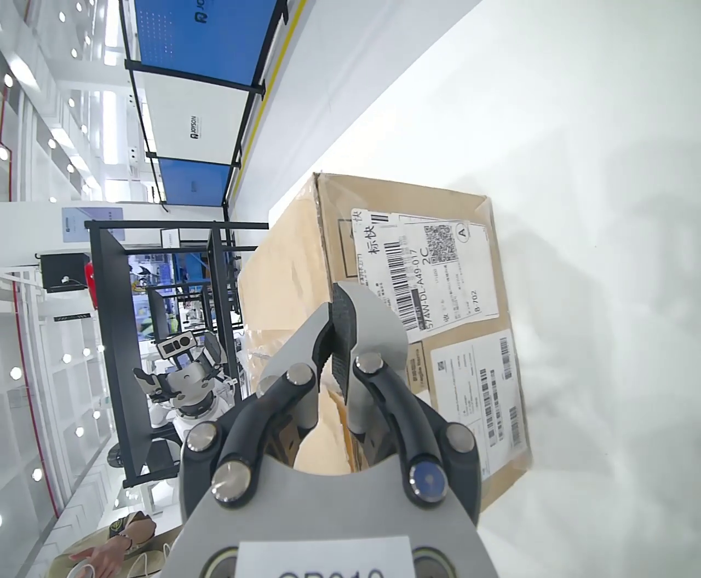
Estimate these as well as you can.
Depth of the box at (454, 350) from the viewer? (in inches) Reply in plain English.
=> In this image, the depth of the box at (454, 350) is roughly 7.3 inches.
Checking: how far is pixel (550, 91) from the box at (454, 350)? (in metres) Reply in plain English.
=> The estimated distance from the box at (454, 350) to pixel (550, 91) is 0.198 metres.
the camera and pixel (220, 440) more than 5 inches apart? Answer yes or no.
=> No
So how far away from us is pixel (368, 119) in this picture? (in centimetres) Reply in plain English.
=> Pixel (368, 119) sits 34.8 centimetres from the camera.
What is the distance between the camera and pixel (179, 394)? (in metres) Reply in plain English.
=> Along the camera's viewing axis, pixel (179, 394) is 0.454 metres out.
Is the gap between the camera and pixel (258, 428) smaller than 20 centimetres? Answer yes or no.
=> Yes
